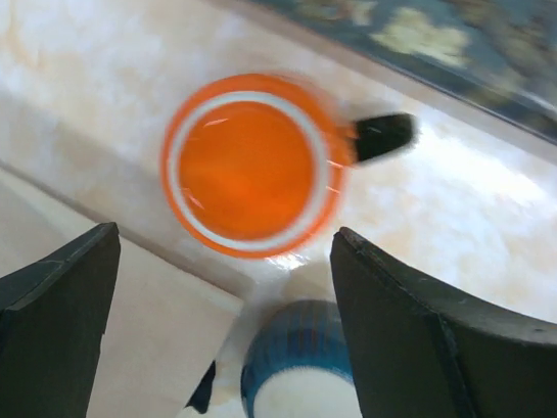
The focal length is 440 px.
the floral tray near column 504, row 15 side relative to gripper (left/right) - Right
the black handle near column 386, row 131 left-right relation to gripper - Right
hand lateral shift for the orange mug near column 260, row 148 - 0.016 m right
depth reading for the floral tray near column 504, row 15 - 0.219 m
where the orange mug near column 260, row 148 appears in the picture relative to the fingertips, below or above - Above
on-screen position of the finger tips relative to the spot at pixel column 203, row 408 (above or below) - Above
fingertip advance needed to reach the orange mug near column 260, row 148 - 0.049 m
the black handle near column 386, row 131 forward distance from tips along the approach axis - 0.083 m
